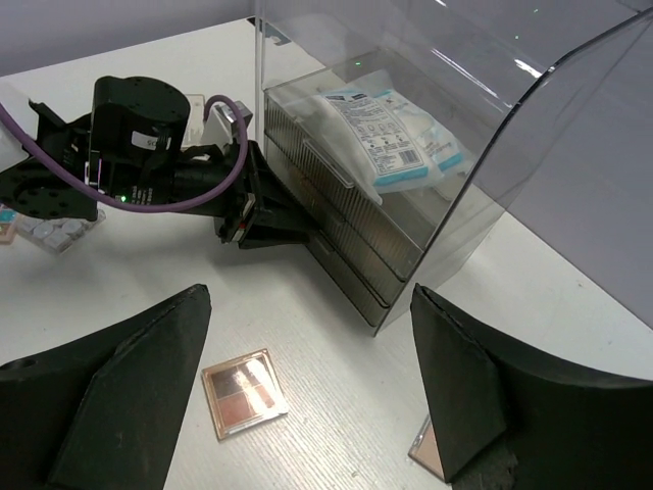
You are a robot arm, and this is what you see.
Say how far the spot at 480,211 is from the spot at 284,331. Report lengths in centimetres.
23.5
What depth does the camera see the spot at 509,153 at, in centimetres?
26.1
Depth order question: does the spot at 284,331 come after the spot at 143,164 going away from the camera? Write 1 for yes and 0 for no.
1
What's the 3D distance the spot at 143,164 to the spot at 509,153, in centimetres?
28.5
